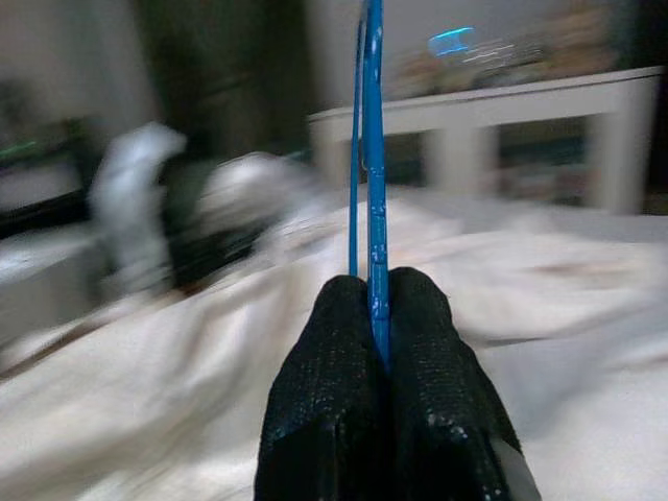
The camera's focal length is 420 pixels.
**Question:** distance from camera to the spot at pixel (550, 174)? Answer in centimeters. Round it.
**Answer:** About 107 cm.

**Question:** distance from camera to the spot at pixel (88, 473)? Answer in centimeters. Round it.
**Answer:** About 19 cm.

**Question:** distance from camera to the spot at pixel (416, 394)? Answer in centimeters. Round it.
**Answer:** About 6 cm.

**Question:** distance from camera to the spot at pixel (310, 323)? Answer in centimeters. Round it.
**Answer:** About 8 cm.

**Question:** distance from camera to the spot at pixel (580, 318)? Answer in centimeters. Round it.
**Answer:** About 36 cm.

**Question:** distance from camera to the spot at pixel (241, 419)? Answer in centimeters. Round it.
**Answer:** About 22 cm.

